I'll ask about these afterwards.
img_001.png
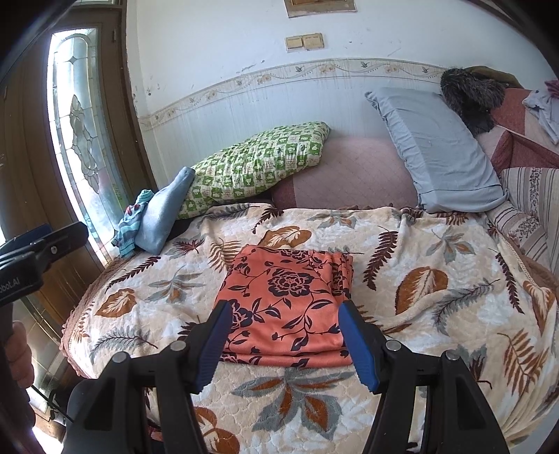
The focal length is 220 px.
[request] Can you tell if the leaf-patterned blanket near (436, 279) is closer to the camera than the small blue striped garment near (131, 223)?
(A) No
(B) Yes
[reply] (B)
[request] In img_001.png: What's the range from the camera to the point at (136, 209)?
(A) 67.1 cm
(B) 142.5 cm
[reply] (A)
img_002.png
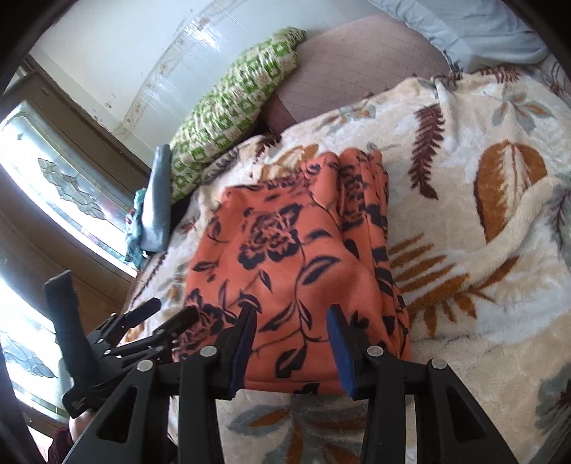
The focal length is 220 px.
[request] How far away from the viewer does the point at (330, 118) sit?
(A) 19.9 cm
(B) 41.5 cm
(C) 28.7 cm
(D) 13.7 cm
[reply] (B)
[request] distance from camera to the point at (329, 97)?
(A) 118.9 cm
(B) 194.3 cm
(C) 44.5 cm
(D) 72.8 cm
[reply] (C)
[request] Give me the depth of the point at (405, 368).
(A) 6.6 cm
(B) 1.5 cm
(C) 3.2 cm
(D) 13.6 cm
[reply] (A)
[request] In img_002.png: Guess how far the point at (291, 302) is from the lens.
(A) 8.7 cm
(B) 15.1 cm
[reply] (B)
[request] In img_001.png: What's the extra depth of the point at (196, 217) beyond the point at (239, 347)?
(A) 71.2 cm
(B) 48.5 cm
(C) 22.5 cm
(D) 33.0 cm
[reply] (B)
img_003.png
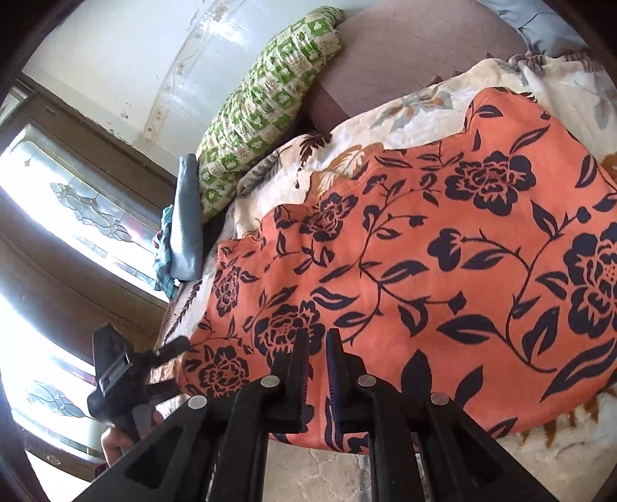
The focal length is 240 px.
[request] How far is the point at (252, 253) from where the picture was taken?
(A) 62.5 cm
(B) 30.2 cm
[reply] (B)
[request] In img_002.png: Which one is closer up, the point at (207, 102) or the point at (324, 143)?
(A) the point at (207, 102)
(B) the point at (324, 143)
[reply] (B)
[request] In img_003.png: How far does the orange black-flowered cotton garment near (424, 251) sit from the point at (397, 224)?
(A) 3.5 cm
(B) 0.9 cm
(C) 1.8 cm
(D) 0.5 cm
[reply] (A)
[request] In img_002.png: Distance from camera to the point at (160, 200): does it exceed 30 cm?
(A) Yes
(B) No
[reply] (A)
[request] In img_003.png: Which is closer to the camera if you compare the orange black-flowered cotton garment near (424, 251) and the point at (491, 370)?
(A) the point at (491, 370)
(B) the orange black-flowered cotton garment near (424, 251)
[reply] (A)
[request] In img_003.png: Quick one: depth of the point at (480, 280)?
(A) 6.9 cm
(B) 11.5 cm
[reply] (B)
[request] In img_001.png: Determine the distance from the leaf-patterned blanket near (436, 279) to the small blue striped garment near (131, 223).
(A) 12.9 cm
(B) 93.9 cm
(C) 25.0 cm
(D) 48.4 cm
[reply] (B)
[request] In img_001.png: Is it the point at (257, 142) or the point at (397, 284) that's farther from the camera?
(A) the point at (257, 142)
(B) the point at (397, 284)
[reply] (A)
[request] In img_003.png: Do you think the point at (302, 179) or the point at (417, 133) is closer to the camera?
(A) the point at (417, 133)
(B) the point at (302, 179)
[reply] (A)
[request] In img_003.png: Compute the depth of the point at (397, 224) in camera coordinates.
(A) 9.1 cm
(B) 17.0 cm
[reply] (B)
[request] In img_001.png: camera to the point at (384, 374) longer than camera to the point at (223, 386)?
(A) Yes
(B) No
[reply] (B)
